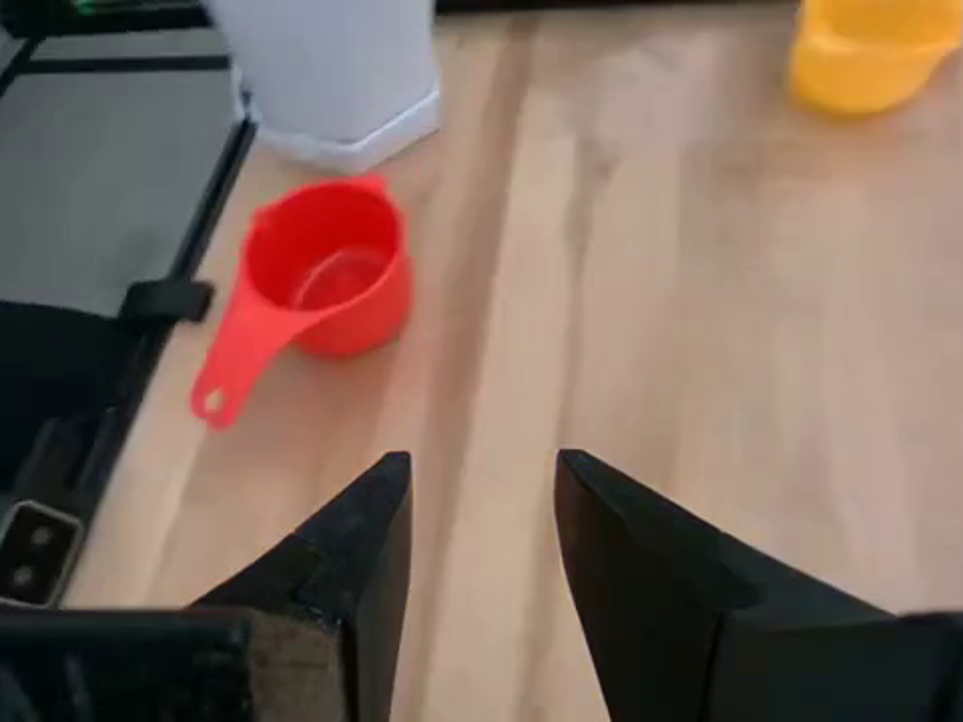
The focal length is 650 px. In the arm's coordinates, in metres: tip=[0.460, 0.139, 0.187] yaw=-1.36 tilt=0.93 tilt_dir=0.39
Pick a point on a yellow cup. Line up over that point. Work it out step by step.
Yellow cup: at (867, 51)
Spot straight below the gripper: (549, 644)
Error right in the picture ≈ 0.188 m
Error up in the picture ≈ 0.266 m
Picture right, in the arm's axes = (cos(yaw), sin(yaw)) = (cos(-1.36), sin(-1.36)) = (0.209, -0.978)
Picture up, in the arm's axes = (-sin(yaw), cos(yaw)) = (0.978, 0.209)
Move = error right * picture right + error up * picture up = 0.188 * (0.209, -0.978) + 0.266 * (0.978, 0.209) = (0.299, -0.128) m
Goal = tip + move = (0.460, 0.139) + (0.299, -0.128) = (0.759, 0.011) m
Distance to move = sqrt(0.299^2 + (-0.128)^2) = 0.325 m
Lined up before the move (within 0.02 m)? 0.325 >= 0.02, so no
